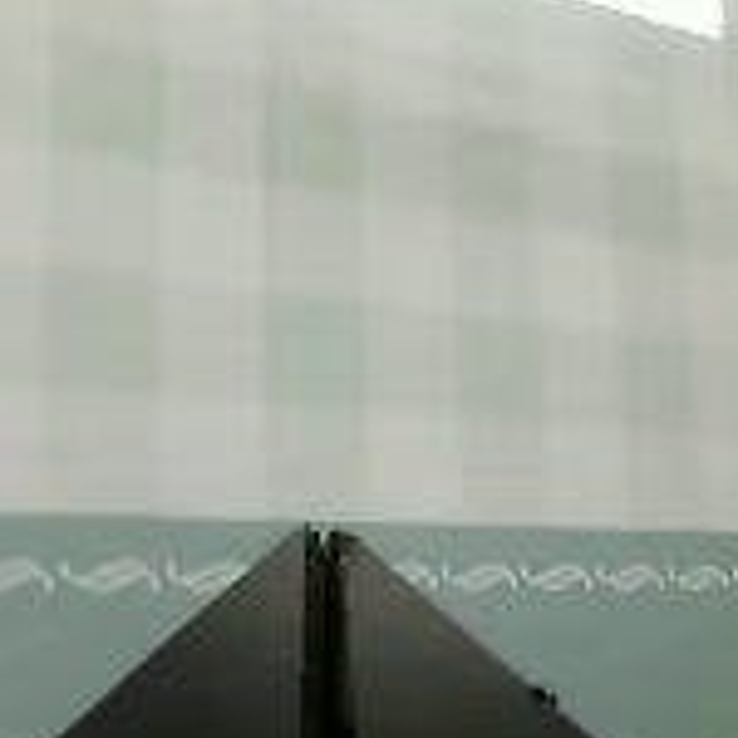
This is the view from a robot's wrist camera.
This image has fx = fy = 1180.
Prompt: Tell me the distance from the camera to the point at (661, 332).
Response: About 50.9 cm

Prompt: I want to know how far the point at (145, 366) is from the point at (464, 430).
Response: About 12.7 cm

Prompt: how far away is the point at (145, 366) from the camera in this shot
Response: About 39.8 cm

Prompt: Tell me how far into the scene the point at (86, 110) sits, measured from the camera.
Response: About 40.5 cm

